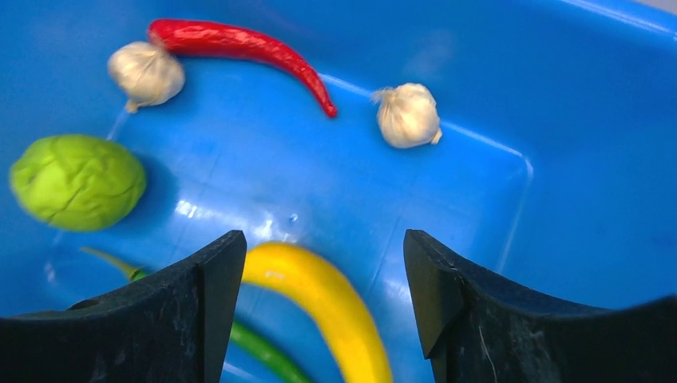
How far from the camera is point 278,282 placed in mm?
228

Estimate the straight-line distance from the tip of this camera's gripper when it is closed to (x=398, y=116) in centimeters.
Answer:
12.6

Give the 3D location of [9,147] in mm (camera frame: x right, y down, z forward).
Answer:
(-211, -30, 218)

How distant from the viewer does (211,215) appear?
0.882 feet

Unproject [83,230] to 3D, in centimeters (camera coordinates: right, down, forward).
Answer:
(-17.1, 2.4, 22.7)

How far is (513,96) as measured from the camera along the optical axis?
0.758 ft

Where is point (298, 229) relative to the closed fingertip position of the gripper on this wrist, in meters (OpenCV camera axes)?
(-0.026, 0.009, 0.118)

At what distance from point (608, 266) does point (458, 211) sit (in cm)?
10.4

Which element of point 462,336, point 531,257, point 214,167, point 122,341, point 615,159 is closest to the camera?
point 122,341

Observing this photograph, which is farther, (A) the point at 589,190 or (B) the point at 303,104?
(B) the point at 303,104

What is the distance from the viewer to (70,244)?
0.26m

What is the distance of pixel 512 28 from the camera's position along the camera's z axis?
188 millimetres

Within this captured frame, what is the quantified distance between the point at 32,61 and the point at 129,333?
23.6 cm

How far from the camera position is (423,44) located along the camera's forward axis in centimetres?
22.3

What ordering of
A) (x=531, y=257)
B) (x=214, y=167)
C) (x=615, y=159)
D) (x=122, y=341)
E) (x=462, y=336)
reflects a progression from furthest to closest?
(x=214, y=167)
(x=531, y=257)
(x=615, y=159)
(x=462, y=336)
(x=122, y=341)

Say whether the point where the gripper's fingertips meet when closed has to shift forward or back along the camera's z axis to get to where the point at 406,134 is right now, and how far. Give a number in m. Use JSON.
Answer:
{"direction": "forward", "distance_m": 0.095}

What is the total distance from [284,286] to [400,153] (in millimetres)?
135

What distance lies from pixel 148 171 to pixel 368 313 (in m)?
0.20

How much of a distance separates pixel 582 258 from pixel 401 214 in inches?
4.68

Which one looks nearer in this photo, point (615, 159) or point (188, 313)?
point (188, 313)

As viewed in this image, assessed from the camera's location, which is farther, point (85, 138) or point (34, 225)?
point (34, 225)

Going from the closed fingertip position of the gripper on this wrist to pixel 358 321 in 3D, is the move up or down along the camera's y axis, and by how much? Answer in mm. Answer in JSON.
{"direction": "down", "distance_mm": 65}

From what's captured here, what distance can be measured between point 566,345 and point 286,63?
267 mm

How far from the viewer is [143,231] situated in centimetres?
26.6

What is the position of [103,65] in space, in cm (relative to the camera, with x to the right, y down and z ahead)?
(-17.6, -9.5, 25.3)

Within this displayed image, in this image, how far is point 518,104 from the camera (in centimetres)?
23.5

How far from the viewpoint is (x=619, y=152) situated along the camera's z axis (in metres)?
0.20
